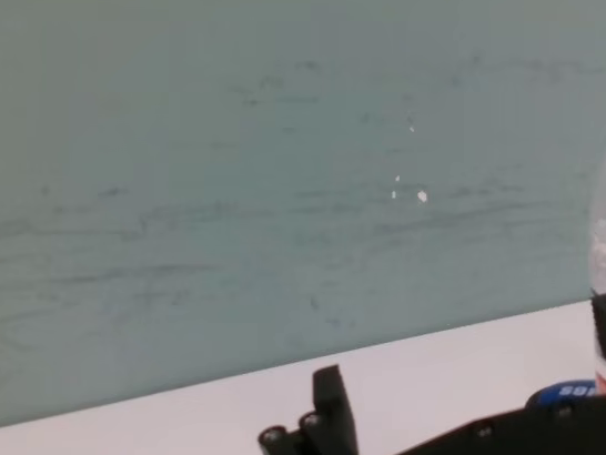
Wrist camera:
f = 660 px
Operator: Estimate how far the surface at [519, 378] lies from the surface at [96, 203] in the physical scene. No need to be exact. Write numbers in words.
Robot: Thirty-four centimetres
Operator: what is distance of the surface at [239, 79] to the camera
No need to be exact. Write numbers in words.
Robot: Fifty-one centimetres
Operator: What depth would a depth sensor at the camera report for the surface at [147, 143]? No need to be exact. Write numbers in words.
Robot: Fifty centimetres
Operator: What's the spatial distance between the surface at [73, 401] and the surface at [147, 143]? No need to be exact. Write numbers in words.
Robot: Twenty-one centimetres
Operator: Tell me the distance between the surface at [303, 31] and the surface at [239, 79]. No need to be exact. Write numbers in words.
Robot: Six centimetres
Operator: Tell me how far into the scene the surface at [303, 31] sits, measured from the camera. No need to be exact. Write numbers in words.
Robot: Fifty-one centimetres
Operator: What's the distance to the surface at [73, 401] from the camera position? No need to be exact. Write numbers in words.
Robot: Fifty-two centimetres
